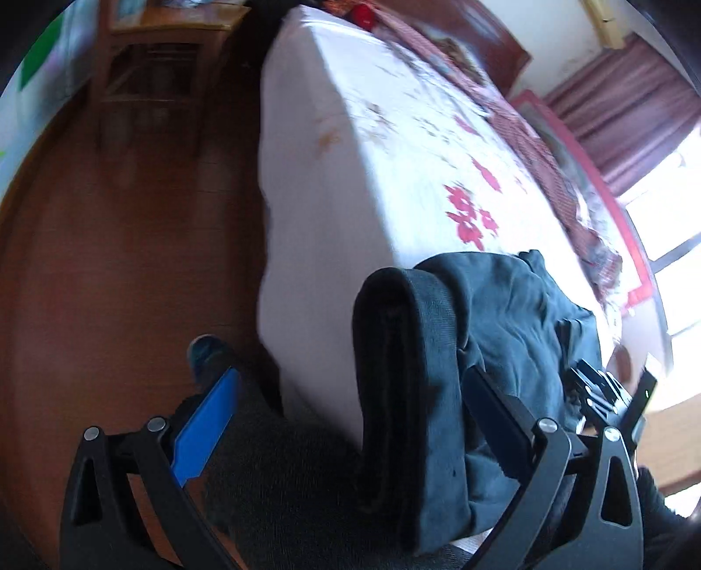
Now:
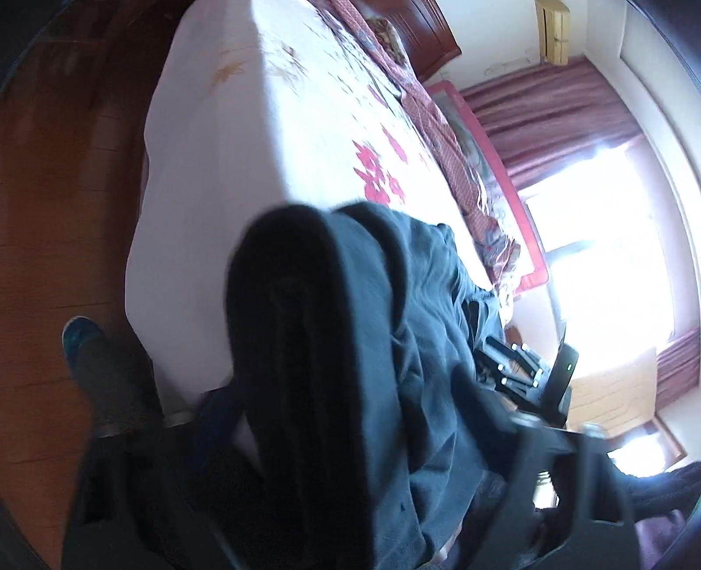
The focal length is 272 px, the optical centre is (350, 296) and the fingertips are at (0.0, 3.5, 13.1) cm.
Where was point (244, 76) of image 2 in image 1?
[342, 145]
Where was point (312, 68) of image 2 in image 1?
[397, 120]
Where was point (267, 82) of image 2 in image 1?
[362, 149]
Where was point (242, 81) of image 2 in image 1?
[341, 150]
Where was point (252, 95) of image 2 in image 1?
[352, 164]
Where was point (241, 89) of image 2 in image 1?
[342, 159]
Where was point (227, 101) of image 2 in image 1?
[333, 171]
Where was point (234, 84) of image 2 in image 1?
[335, 153]
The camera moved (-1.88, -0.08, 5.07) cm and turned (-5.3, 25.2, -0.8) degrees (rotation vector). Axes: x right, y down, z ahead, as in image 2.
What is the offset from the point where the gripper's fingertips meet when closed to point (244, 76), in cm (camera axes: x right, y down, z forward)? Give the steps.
In image 1: (342, 145)
Lens distortion: too large to triangulate
Estimated depth: about 11.4 cm
Right of the camera: about -6.4 cm
Down from the camera: about -13.2 cm
Offset = (right, down, depth) - fingertips = (-6.4, -13.2, 11.4) - (0.0, 3.5, 13.1) = (-6.4, -16.7, -1.7) cm
Between the fingers? no
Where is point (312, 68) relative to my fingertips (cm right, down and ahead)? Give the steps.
In image 1: (397, 120)
Lens distortion: too large to triangulate
Estimated depth: about 17.6 cm
Right of the camera: about -3.4 cm
Down from the camera: about -20.2 cm
Offset = (right, down, depth) - fingertips = (-3.4, -20.2, 17.6) - (0.0, 3.5, 13.1) = (-3.4, -23.7, 4.5) cm
Between the fingers? no
